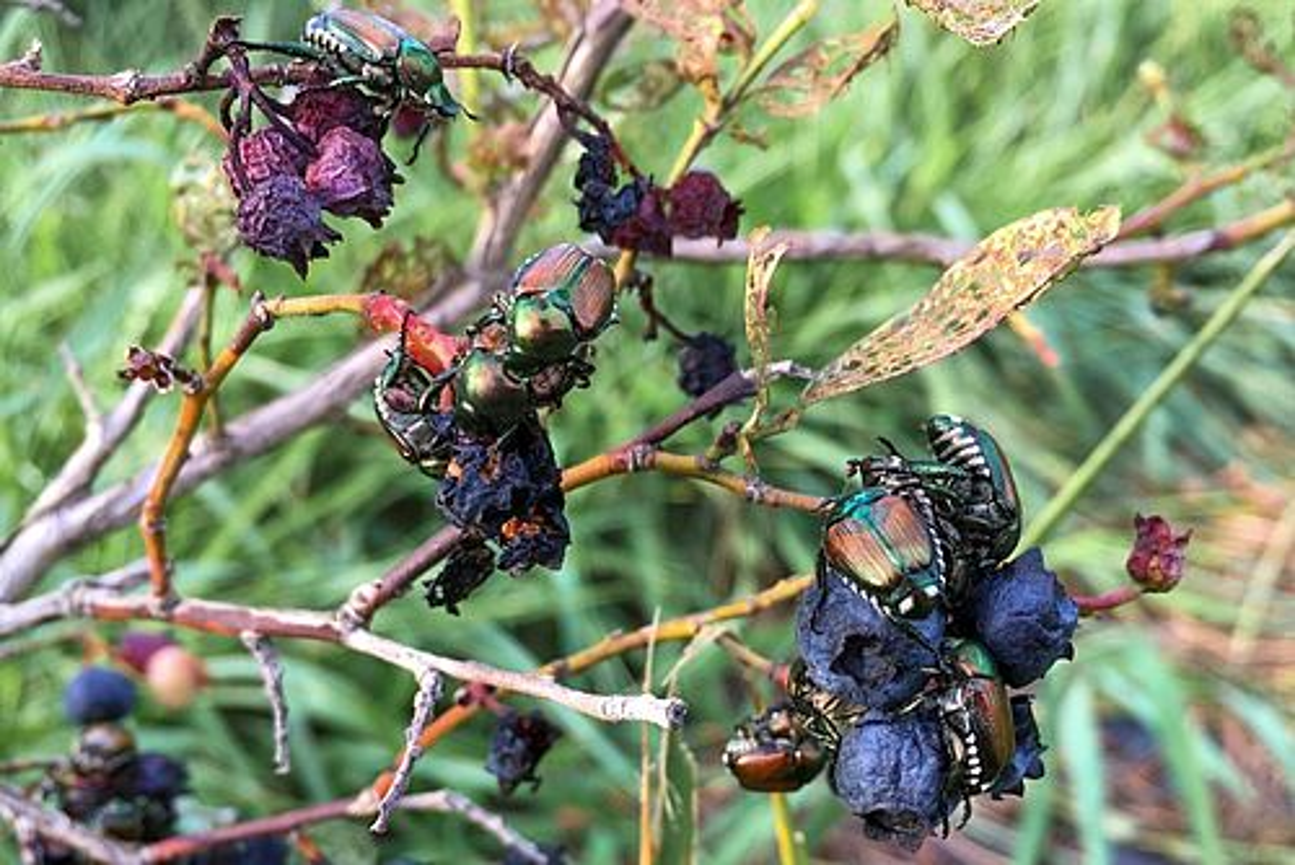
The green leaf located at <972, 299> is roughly 0.2 inches across.
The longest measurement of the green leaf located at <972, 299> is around 1.1 inches.
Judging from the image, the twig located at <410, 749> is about 0.5 inches long.
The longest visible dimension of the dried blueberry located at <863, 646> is 0.4 inches.
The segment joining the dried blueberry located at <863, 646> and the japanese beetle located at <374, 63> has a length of 2.2 inches.
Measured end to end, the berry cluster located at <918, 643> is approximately 1.2 inches.
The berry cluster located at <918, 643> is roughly 0.7 inches across.
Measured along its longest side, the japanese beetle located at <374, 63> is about 0.7 inches.
